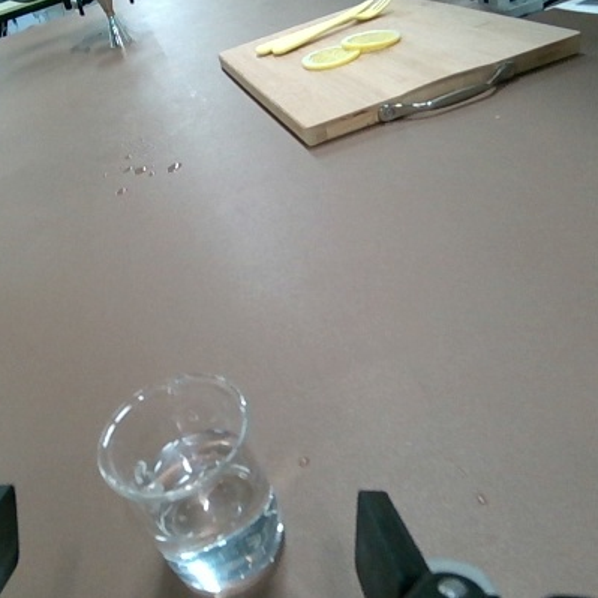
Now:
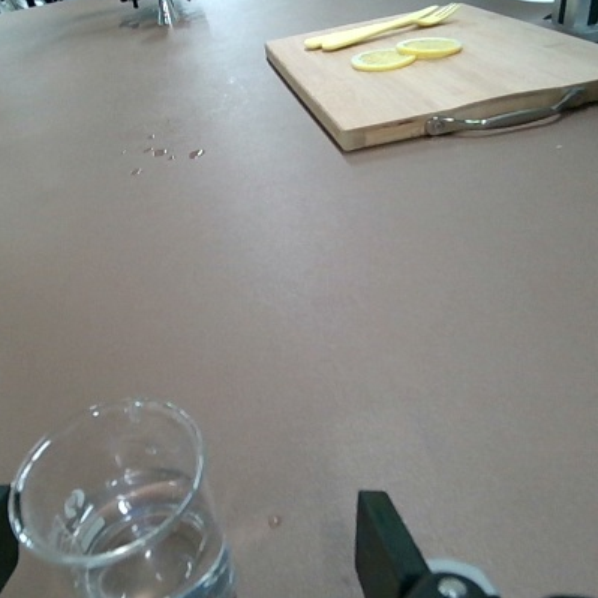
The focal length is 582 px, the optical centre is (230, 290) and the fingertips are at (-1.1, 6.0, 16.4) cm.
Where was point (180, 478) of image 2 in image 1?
[228, 437]
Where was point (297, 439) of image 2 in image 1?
[310, 396]
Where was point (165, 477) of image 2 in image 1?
[216, 437]
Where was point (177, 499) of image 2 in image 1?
[226, 452]
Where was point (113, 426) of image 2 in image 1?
[164, 400]
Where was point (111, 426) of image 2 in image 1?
[162, 401]
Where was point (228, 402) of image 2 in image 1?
[247, 374]
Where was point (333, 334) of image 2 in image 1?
[326, 307]
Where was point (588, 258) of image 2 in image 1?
[535, 212]
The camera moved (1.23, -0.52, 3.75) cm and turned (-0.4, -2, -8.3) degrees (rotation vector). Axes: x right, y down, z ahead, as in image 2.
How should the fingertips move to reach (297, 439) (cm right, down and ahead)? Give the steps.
In image 1: (310, 396)
Lens distortion: small
With the camera's turn undone = (310, 396) rotated by (0.4, 2, 8.3) degrees = (315, 404)
Disparity in y = 404 - 439 = -35 px
Pixels from centre = 404 - 290 = 114 px
Depth = (focal length * move down - pixels from centre * move ahead) / disparity = (582 * (-0.52) - 114 * 3.75) / (-35) = (-302.64 - 427.5) / (-35) = -730.14 / (-35) = 20.9 cm
Right of the camera = (x - centre x) * depth / focal length = (297 - 230) * 20.9 / 582 = 2.4 cm
Down from the camera = (y - centre y) * depth / focal length = (439 - 290) * 20.9 / 582 = 5.4 cm
Offset = (right, down, depth) - fingertips = (2.4, 5.4, 20.9) - (-1.1, 6.0, 16.4) = (3.5, -0.6, 4.5) cm
If I closed now, would that point be between the fingertips? no
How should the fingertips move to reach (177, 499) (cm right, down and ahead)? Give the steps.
In image 1: (226, 452)
Lens distortion: small
With the camera's turn undone = (226, 452) rotated by (0.4, 2, 8.3) degrees = (223, 447)
Disparity in y = 447 - 499 = -52 px
Pixels from centre = 447 - 290 = 157 px
Depth = (focal length * move down - pixels from centre * move ahead) / disparity = (582 * (-0.52) - 157 * 3.75) / (-52) = (-302.64 - 588.75) / (-52) = -891.39 / (-52) = 17.1 cm
Right of the camera = (x - centre x) * depth / focal length = (177 - 230) * 17.1 / 582 = -1.6 cm
Down from the camera = (y - centre y) * depth / focal length = (499 - 290) * 17.1 / 582 = 6.1 cm
Offset = (right, down, depth) - fingertips = (-1.6, 6.1, 17.1) - (-1.1, 6.0, 16.4) = (-0.5, 0.1, 0.7) cm
If I closed now, would that point be between the fingertips? maybe
